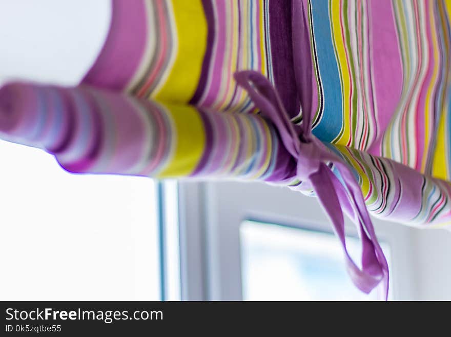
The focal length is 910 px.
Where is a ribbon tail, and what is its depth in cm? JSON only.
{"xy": [364, 222], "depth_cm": 85.1}
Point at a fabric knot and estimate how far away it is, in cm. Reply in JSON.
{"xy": [324, 181], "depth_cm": 81.9}
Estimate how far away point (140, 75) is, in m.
0.727
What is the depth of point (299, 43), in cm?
84.9
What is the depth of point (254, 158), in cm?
76.8
